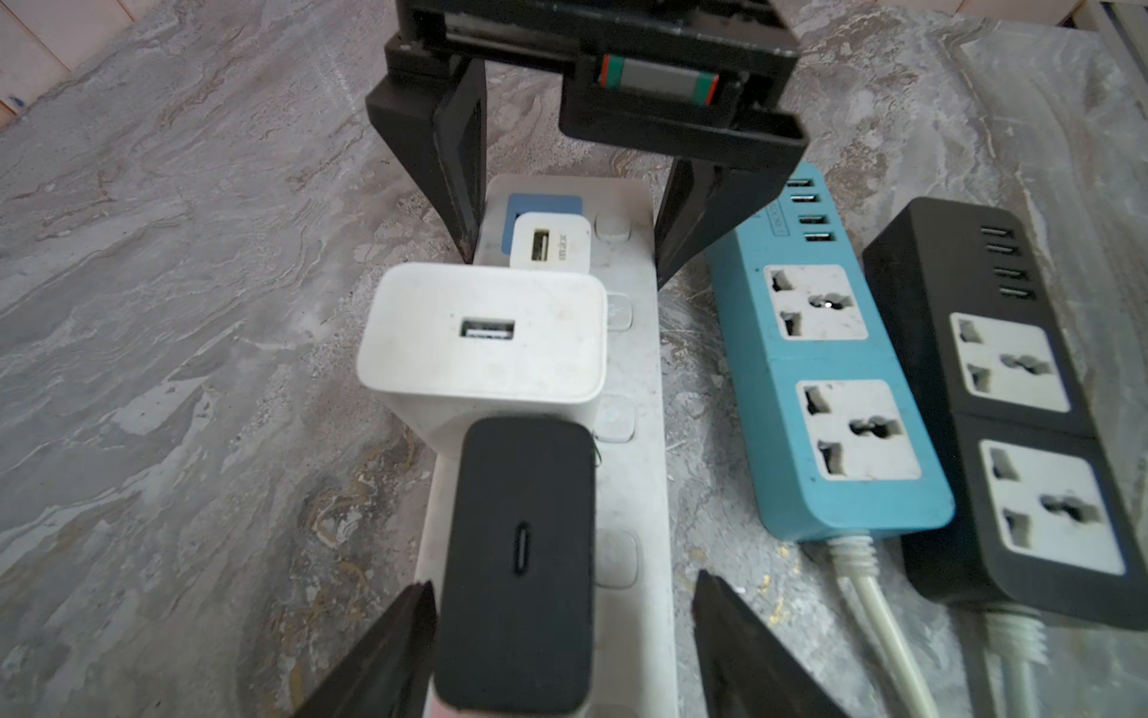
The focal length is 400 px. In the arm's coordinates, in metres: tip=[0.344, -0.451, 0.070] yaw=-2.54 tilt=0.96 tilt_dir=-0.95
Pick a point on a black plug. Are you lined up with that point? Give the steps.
Black plug: pixel (521, 559)
Where the gripper would land, going straight down: (564, 594)
Error right in the image ≈ -0.007 m
Error up in the image ≈ 0.005 m
Image right, in the arm's axes = (cos(yaw), sin(yaw)) = (cos(-2.54), sin(-2.54)) = (-0.824, -0.566)
Image up, in the arm's axes = (-sin(yaw), cos(yaw)) = (0.566, -0.824)
Move = error right * image right + error up * image up = -0.007 * (-0.824, -0.566) + 0.005 * (0.566, -0.824) = (0.009, 0.000) m
Goal = tip + move = (0.344, -0.451) + (0.009, 0.000) = (0.353, -0.451) m
Length of the move = sqrt(0.009^2 + 0.000^2) = 0.009 m
Lined up (within 0.02 m)? 0.009 < 0.02, so yes
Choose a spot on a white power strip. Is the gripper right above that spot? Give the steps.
White power strip: pixel (629, 498)
Where the gripper would land, going straight down: (564, 594)
Error right in the image ≈ 0.020 m
Error up in the image ≈ 0.025 m
Image right, in the arm's axes = (cos(yaw), sin(yaw)) = (cos(-2.54), sin(-2.54)) = (-0.824, -0.566)
Image up, in the arm's axes = (-sin(yaw), cos(yaw)) = (0.566, -0.824)
Move = error right * image right + error up * image up = 0.020 * (-0.824, -0.566) + 0.025 * (0.566, -0.824) = (-0.002, -0.032) m
Goal = tip + move = (0.344, -0.451) + (-0.002, -0.032) = (0.342, -0.483) m
Length of the move = sqrt((-0.002)^2 + (-0.032)^2) = 0.032 m
Lined up (within 0.02 m)? 0.032 >= 0.02, so no
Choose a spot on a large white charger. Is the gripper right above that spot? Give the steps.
Large white charger: pixel (485, 335)
Where the gripper would land, going straight down: (564, 594)
Error right in the image ≈ -0.016 m
Error up in the image ≈ 0.045 m
Image right, in the arm's axes = (cos(yaw), sin(yaw)) = (cos(-2.54), sin(-2.54)) = (-0.824, -0.566)
Image up, in the arm's axes = (-sin(yaw), cos(yaw)) = (0.566, -0.824)
Move = error right * image right + error up * image up = -0.016 * (-0.824, -0.566) + 0.045 * (0.566, -0.824) = (0.039, -0.028) m
Goal = tip + move = (0.344, -0.451) + (0.039, -0.028) = (0.383, -0.479) m
Length of the move = sqrt(0.039^2 + (-0.028)^2) = 0.048 m
Lined up (within 0.02 m)? 0.048 >= 0.02, so no
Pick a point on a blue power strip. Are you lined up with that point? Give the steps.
Blue power strip: pixel (826, 373)
Where the gripper would land, going straight down: (564, 594)
Error right in the image ≈ 0.095 m
Error up in the image ≈ 0.067 m
Image right, in the arm's axes = (cos(yaw), sin(yaw)) = (cos(-2.54), sin(-2.54)) = (-0.824, -0.566)
Image up, in the arm's axes = (-sin(yaw), cos(yaw)) = (0.566, -0.824)
Move = error right * image right + error up * image up = 0.095 * (-0.824, -0.566) + 0.067 * (0.566, -0.824) = (-0.040, -0.109) m
Goal = tip + move = (0.344, -0.451) + (-0.040, -0.109) = (0.304, -0.560) m
Length of the move = sqrt((-0.040)^2 + (-0.109)^2) = 0.116 m
Lined up (within 0.02 m)? 0.116 >= 0.02, so no
